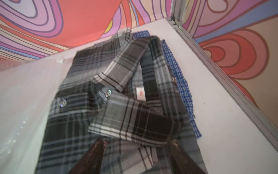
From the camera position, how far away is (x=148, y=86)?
172mm

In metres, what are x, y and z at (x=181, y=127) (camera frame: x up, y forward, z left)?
(-0.054, 0.139, -0.065)

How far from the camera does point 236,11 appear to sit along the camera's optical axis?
0.198 metres

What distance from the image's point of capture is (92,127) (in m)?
0.148

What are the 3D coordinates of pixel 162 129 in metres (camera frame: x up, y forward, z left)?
(-0.055, 0.137, -0.037)

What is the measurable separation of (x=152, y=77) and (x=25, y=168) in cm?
27.8

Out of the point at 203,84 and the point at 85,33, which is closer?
the point at 203,84

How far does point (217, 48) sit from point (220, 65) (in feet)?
0.140

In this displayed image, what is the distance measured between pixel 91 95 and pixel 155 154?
13.8 centimetres

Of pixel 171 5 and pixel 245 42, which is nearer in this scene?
pixel 245 42

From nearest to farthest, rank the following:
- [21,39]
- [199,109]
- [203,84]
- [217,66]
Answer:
[199,109] < [203,84] < [217,66] < [21,39]

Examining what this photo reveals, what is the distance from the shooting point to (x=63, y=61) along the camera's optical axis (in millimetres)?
319

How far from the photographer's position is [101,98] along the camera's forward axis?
17.0 centimetres

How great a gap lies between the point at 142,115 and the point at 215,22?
292 mm

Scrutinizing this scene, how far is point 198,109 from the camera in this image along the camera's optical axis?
18.8 centimetres

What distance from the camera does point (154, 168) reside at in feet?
0.434

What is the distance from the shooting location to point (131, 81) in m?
0.176
